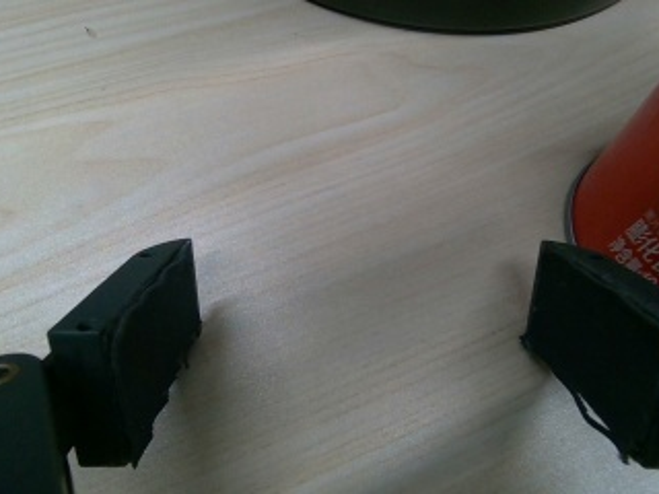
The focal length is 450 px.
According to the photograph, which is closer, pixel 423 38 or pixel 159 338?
pixel 159 338

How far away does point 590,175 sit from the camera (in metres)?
0.11

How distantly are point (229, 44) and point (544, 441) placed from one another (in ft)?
0.48

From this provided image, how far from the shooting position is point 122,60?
0.15 meters

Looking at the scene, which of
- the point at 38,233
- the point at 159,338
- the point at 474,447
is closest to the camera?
the point at 159,338

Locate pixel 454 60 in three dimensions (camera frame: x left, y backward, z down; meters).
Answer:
(-0.041, -0.148, -0.062)

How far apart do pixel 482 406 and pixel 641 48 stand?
5.44 inches

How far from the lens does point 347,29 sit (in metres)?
0.15

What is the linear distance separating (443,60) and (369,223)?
6.9 cm

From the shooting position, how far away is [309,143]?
0.430 feet

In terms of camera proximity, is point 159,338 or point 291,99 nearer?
point 159,338

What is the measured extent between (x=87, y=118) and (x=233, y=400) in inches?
3.83

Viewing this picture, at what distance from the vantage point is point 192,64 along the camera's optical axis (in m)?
0.15

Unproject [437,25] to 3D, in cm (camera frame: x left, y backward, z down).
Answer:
(-3.7, -15.1, -7.5)

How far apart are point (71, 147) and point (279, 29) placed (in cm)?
7.8

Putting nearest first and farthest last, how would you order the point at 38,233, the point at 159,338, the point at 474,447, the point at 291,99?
the point at 159,338 → the point at 474,447 → the point at 38,233 → the point at 291,99

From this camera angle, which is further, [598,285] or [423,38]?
[423,38]

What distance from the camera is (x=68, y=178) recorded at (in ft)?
0.41

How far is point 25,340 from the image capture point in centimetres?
10.3

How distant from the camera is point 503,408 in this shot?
0.318 feet

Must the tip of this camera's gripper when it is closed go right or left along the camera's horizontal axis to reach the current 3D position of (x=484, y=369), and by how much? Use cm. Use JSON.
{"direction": "right", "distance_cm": 2.6}

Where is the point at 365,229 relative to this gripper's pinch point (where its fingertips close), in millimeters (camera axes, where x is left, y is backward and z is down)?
(0, -4, -12)

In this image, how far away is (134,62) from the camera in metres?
0.15

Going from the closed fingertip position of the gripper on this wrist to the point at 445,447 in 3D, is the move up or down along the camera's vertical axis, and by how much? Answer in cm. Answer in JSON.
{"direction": "down", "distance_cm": 3.4}

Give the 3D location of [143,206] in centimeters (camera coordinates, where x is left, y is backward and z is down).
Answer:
(5.0, -12.0, -1.1)

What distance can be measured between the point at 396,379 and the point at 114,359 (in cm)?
6.1

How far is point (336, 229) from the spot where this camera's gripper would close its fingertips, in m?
0.01
